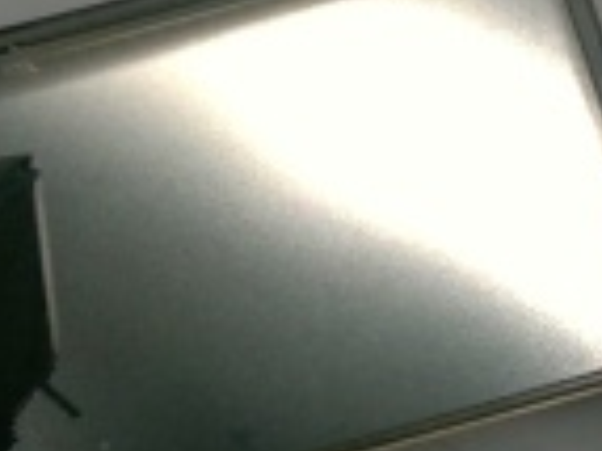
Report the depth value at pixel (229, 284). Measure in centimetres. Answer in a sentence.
In camera coordinates, pixel (229, 284) has a depth of 15.2 centimetres.
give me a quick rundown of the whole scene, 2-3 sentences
A flat grey surface with darker edging fills most of the frame, tilted at an angle. Strong light washes out its upper right part to white. A dark, nearly black shape sticks in from the left, possibly part of the gripper.
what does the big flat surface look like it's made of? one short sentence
It looks like metal, though the blur makes it hard to be certain.
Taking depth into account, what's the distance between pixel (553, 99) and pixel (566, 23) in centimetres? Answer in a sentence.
Taking depth into account, pixel (553, 99) and pixel (566, 23) are 1.4 centimetres apart.
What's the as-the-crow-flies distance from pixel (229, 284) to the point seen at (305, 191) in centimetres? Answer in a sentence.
The Euclidean distance from pixel (229, 284) to the point seen at (305, 191) measures 1.9 centimetres.
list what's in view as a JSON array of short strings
["flat grey panel with raised edges", "bright glare", "dark object at the left edge"]
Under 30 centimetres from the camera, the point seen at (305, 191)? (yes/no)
yes
